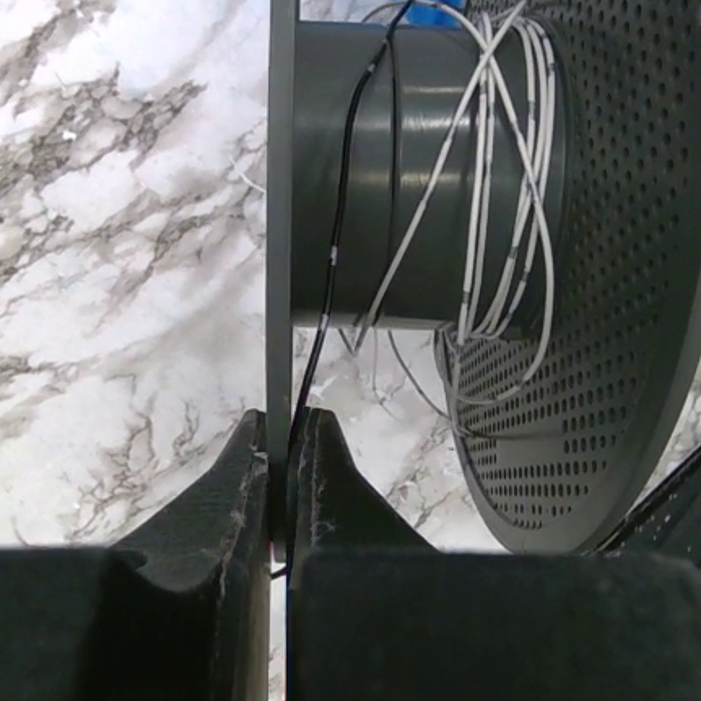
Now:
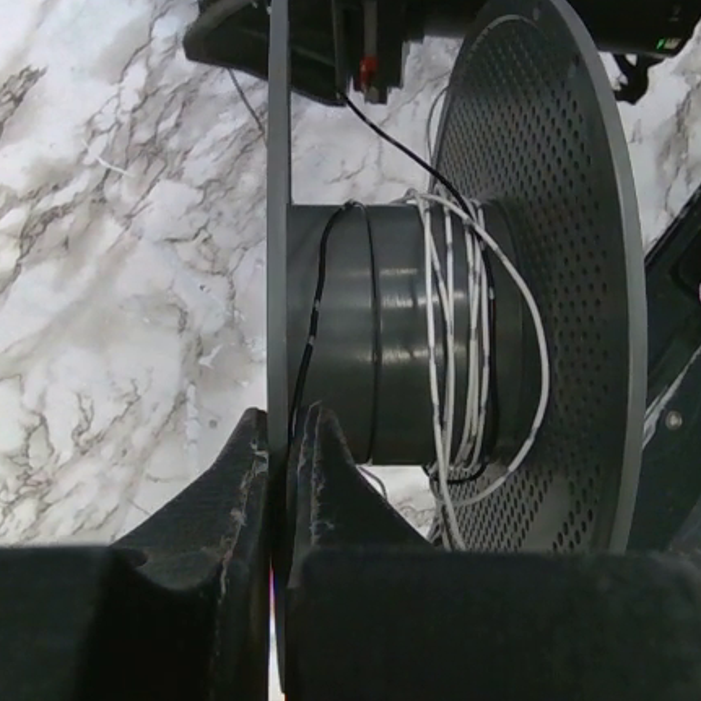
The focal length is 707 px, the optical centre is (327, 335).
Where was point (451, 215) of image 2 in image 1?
moved
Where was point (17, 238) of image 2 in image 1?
[153, 241]
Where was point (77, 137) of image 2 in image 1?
[225, 152]
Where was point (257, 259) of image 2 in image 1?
hidden
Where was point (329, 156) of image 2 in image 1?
hidden
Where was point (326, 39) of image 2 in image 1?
hidden
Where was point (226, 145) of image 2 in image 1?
hidden
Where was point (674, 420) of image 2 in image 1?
out of view
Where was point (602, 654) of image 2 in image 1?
on the gripper
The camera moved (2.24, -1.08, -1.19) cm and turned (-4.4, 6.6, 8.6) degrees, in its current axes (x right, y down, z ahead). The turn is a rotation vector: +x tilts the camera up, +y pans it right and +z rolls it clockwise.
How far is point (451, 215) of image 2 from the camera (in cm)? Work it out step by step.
Same point in image 1: it moved, so can't triangulate
Depth by eye ≈ 17.7 cm
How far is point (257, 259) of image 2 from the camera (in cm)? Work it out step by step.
Same point in image 1: hidden, so can't triangulate
Depth by eye ≈ 44.8 cm
